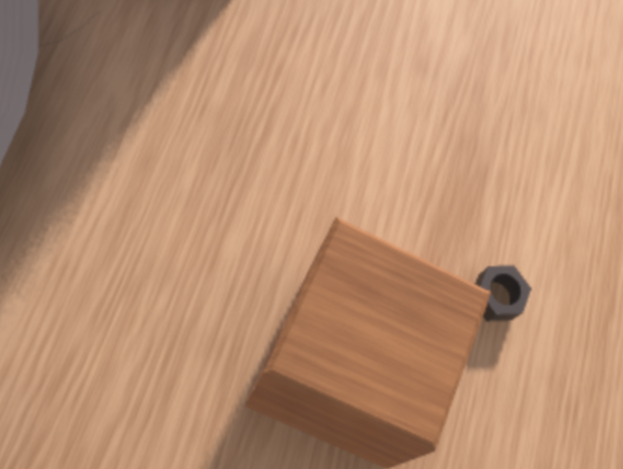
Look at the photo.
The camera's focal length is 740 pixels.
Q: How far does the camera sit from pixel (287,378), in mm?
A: 169 mm.
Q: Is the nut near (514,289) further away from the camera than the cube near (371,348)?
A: Yep.
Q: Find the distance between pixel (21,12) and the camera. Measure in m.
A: 0.227 m.
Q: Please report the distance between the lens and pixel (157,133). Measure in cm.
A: 23.7 cm.
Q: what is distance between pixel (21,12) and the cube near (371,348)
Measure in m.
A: 0.140 m.
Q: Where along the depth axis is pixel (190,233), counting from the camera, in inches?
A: 8.9 in.
